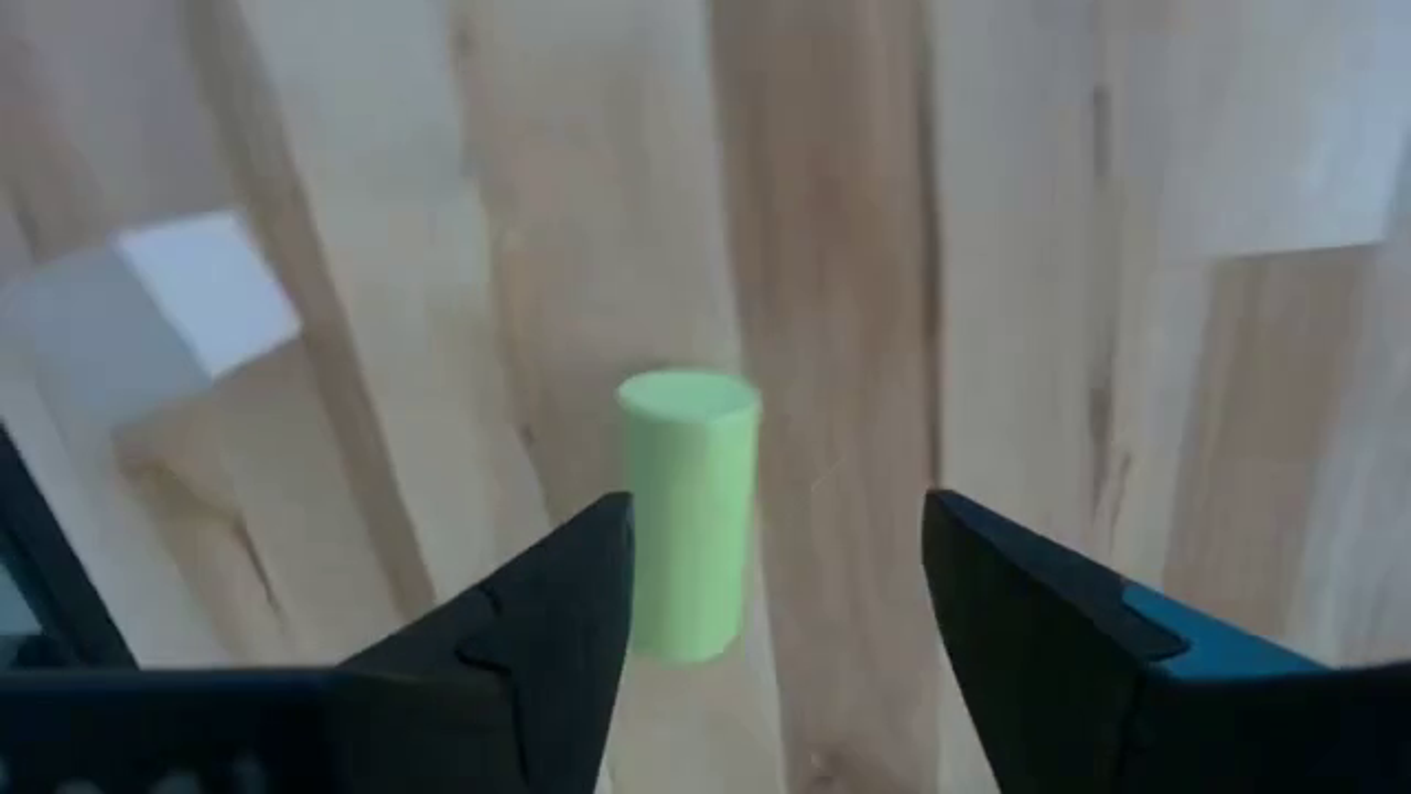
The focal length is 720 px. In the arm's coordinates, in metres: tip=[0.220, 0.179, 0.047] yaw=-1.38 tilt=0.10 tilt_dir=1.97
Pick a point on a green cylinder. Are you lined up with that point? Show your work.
Green cylinder: pixel (688, 406)
Spot straight below the gripper: (787, 391)
Gap right in the image ~ -0.020 m
Gap up in the image ~ 0.002 m
Image right, in the arm's axes = (cos(yaw), sin(yaw)) = (cos(-1.38), sin(-1.38)) = (0.190, -0.982)
Image up, in the arm's axes = (-sin(yaw), cos(yaw)) = (0.982, 0.190)
Move = gap right * image right + gap up * image up = -0.020 * (0.190, -0.982) + 0.002 * (0.982, 0.190) = (-0.002, 0.020) m
New position = tip + move = (0.220, 0.179) + (-0.002, 0.020) = (0.218, 0.199) m
Distance to move = sqrt((-0.002)**2 + 0.020**2) = 0.02010 m
Lined up (within 0.02 m)? 0.02010 >= 0.02, so no
